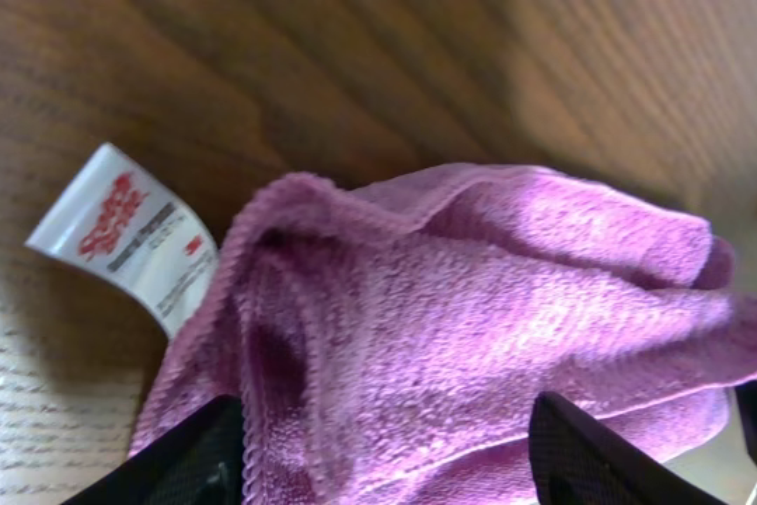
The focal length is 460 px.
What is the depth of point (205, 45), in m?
0.09
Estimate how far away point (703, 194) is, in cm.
23.2
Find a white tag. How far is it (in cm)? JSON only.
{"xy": [118, 229], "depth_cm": 8.8}
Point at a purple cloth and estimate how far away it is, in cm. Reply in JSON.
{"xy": [396, 296], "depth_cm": 11.7}
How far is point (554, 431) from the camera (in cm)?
8.2
